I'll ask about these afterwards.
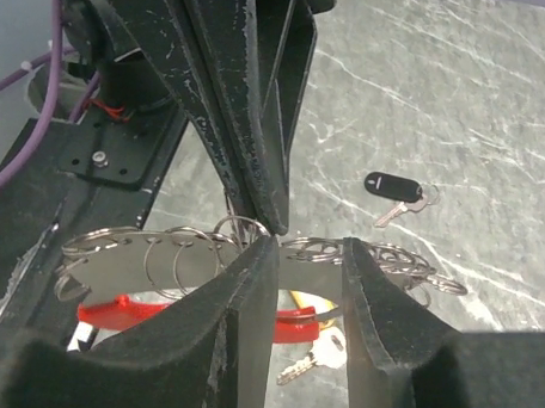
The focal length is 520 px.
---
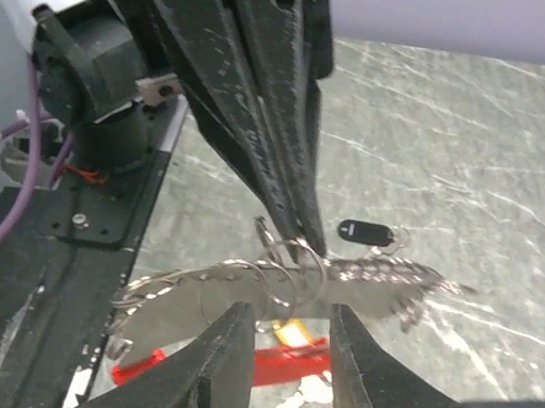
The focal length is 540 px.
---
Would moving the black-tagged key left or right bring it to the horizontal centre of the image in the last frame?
left
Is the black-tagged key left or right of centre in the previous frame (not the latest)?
right
